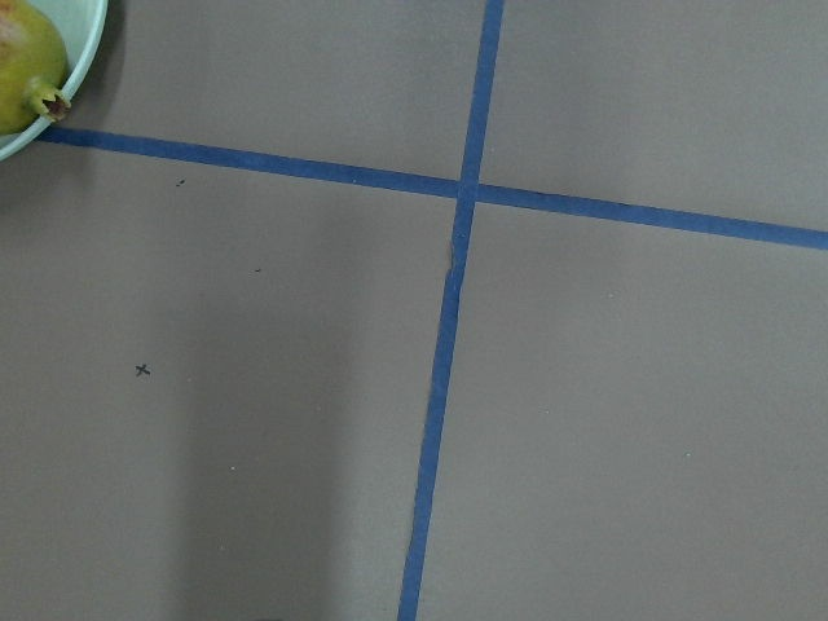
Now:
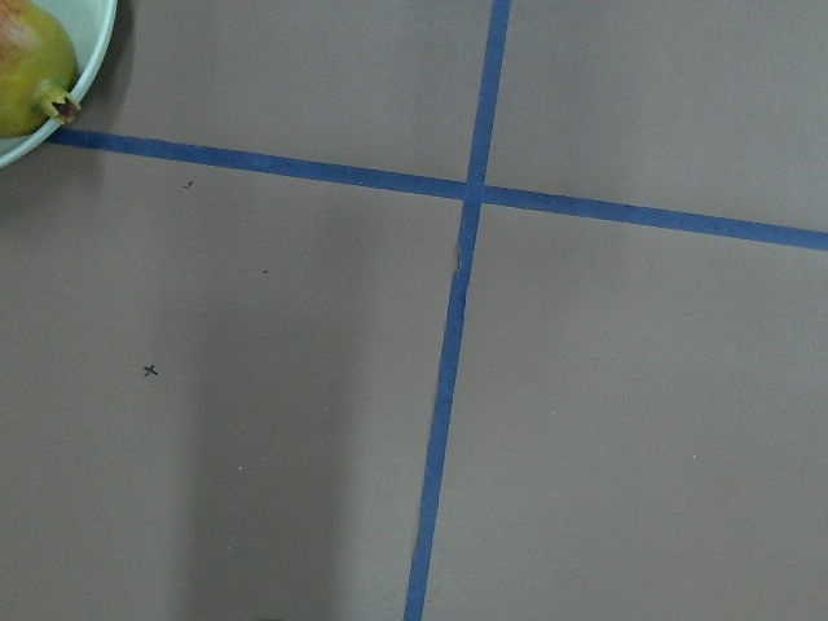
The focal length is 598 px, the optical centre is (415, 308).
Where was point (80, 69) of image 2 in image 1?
[71, 66]
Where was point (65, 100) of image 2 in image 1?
[55, 97]
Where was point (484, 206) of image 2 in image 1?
[477, 204]
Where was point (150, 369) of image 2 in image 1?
[142, 368]
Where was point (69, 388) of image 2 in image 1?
[60, 388]
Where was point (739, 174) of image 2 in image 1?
[733, 172]
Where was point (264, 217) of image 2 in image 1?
[257, 216]
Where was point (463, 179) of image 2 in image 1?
[457, 177]
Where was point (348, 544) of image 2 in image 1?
[342, 543]
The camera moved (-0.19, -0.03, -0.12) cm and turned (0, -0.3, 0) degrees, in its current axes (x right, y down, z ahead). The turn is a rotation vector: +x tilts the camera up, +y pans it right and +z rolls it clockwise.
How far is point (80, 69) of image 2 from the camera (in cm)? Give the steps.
In image 1: (71, 66)
Lens distortion: small
With the camera's turn undone = (71, 66) rotated by (0, 0.3, 0) degrees = (75, 67)
Parallax in x = 75 - 80 = -5 px, too small to triangulate
Depth ~ 31.7 cm
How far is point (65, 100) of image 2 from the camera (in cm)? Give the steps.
In image 1: (55, 97)
Lens distortion: small
With the camera's turn undone = (55, 97) rotated by (0, 0.3, 0) degrees = (59, 98)
Parallax in x = 59 - 65 = -6 px, too small to triangulate
Depth ~ 28.8 cm
